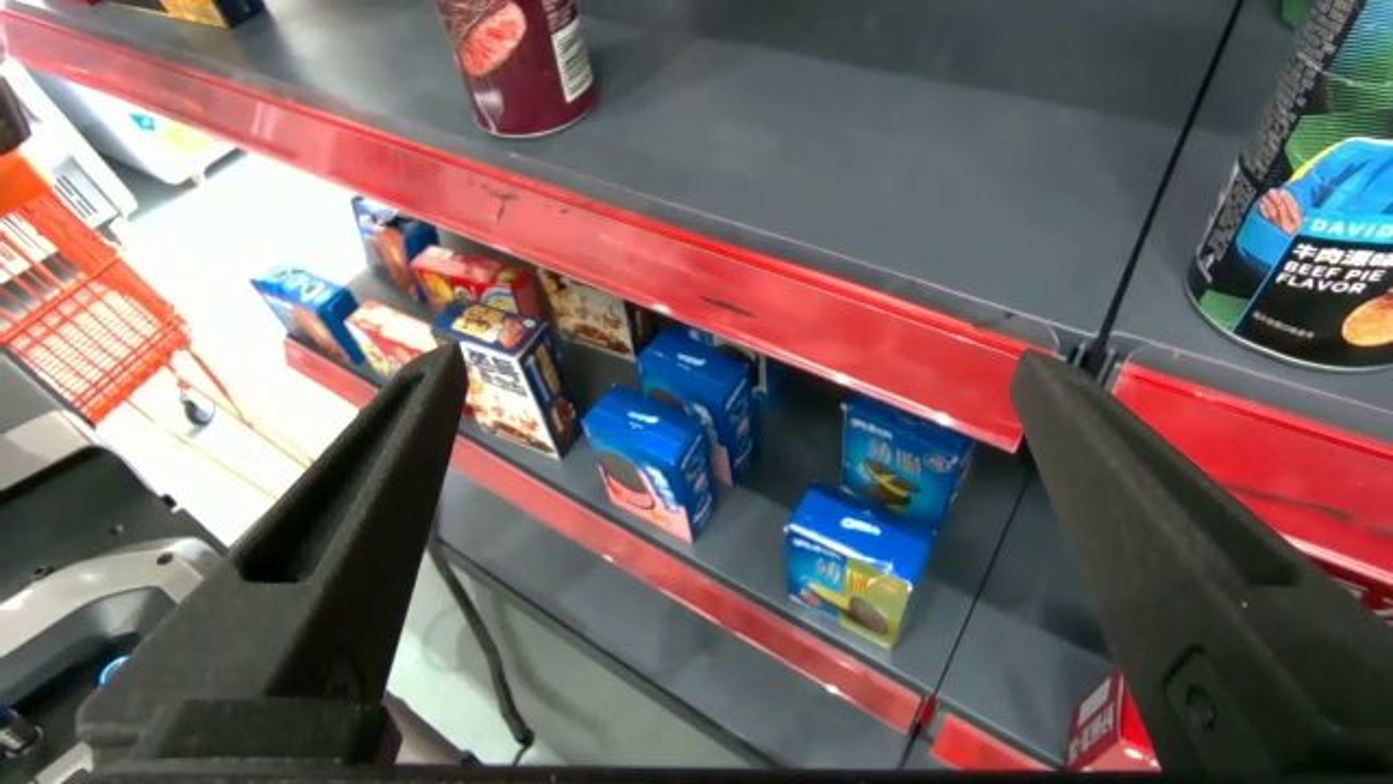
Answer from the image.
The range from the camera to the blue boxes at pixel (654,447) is 58.0cm.
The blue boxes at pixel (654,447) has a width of 13.4cm.
